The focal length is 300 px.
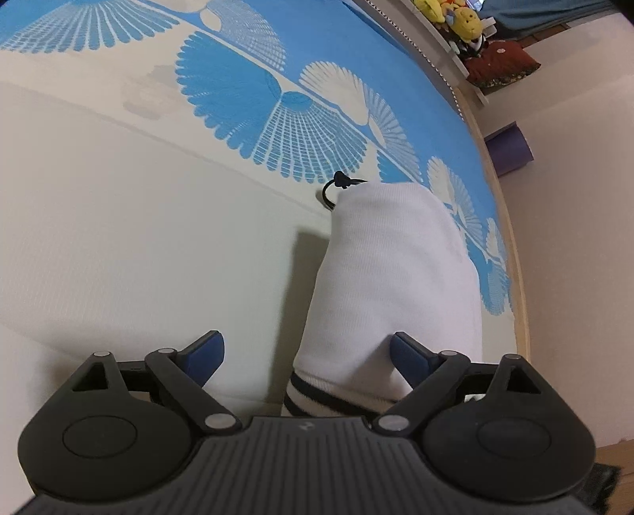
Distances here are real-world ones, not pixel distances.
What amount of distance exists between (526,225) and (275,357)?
1319 millimetres

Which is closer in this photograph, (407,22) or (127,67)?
(127,67)

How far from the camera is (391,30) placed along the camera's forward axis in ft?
2.636

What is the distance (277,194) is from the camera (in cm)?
25.2

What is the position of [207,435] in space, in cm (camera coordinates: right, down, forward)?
(-2.3, 3.8, 5.5)

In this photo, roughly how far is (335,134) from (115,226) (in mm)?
287

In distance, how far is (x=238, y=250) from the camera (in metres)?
0.206

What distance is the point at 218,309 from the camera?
7.14 inches

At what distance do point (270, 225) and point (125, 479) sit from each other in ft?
0.692

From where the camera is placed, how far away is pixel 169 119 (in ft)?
0.652

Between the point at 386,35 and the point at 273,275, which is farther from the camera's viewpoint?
the point at 386,35

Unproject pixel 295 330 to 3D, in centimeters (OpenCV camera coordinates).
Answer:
(-1.2, 4.9, 21.7)

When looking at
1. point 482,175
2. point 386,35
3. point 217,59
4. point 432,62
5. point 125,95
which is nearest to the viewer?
point 125,95

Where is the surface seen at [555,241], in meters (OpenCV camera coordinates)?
(1.029, -0.096, 0.922)

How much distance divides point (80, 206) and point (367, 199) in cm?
19.0

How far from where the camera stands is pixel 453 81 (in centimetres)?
107.0

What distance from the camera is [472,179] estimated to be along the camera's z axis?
0.744m

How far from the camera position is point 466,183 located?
2.251ft

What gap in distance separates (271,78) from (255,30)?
0.362 feet

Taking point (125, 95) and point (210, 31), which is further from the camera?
point (210, 31)

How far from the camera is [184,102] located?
21.4cm

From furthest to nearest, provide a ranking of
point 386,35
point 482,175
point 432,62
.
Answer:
point 432,62 > point 482,175 > point 386,35

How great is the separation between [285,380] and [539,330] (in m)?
1.187
